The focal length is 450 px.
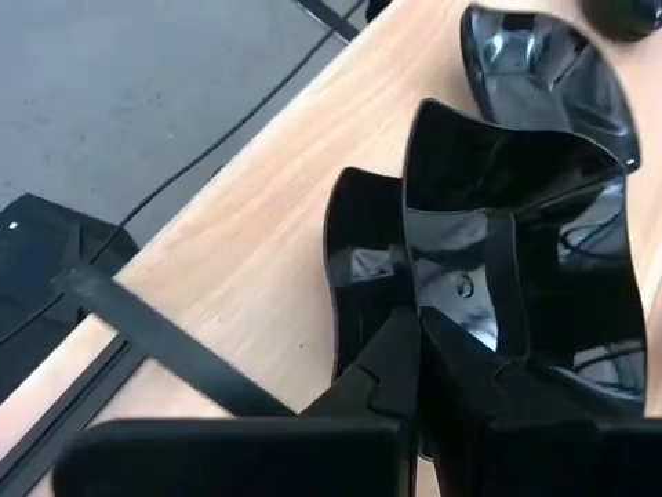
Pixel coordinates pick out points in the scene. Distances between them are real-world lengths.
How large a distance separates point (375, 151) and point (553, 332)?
11.5 centimetres

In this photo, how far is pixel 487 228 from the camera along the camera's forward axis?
135 millimetres

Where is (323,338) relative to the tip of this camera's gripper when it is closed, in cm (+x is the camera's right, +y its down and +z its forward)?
(-2.4, 1.4, 6.5)

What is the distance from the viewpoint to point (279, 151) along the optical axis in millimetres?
194

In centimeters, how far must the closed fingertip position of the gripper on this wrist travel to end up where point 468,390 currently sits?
4.3

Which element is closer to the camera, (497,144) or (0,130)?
(497,144)

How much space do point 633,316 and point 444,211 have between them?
6.4cm

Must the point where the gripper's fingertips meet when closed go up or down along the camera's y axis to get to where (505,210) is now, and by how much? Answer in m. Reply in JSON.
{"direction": "up", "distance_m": 0.032}

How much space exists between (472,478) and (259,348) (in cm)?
11.4

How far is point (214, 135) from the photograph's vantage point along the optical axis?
3.850 feet

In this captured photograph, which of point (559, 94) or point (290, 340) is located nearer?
point (290, 340)

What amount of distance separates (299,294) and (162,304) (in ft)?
0.161

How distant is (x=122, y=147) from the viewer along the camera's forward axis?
44.23 inches

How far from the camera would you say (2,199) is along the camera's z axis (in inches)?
40.93

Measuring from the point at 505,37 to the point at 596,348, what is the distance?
164 millimetres

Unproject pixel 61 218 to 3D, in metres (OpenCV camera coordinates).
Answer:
(-0.350, -0.039, 0.621)

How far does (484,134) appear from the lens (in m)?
0.132

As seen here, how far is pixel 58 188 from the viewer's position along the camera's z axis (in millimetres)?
1066

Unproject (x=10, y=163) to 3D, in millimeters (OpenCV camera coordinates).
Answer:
(-708, -188, 1067)

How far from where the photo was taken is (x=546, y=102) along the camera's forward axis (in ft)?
0.682

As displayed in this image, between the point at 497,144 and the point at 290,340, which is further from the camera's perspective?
the point at 290,340

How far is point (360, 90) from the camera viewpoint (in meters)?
0.213

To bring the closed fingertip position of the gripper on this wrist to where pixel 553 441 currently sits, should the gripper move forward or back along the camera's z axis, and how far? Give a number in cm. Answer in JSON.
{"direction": "back", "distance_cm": 6.8}

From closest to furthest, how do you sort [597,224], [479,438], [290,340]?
[479,438]
[597,224]
[290,340]

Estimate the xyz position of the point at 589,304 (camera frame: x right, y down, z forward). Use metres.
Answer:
(0.078, 0.017, 0.127)

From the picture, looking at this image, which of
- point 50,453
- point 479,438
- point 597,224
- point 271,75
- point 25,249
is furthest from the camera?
point 271,75

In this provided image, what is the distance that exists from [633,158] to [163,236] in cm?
21.3
